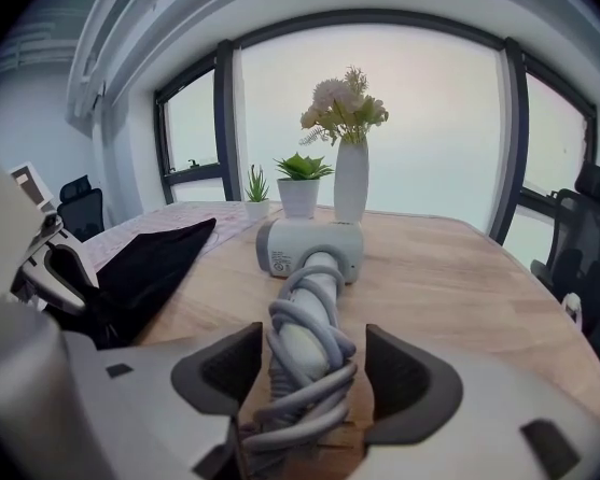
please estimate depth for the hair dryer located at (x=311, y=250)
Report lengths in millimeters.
The depth is 157 millimeters.
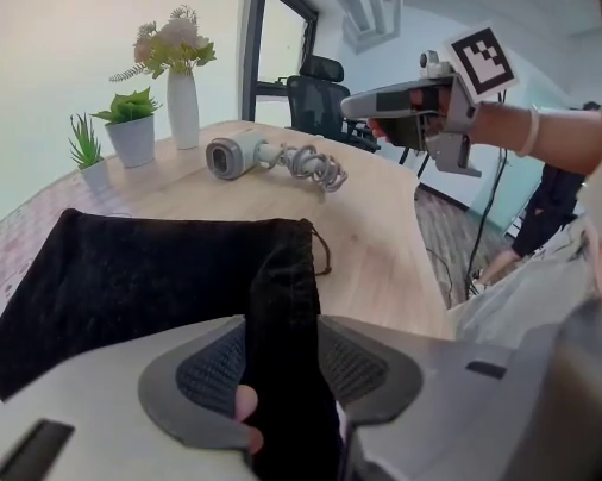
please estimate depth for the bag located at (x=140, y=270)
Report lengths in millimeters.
The depth is 130 millimeters.
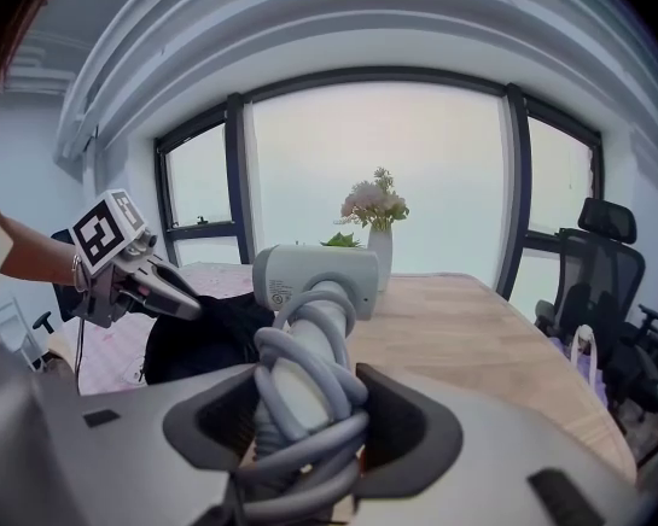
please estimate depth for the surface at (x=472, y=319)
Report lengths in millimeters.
The depth is 369 millimeters.
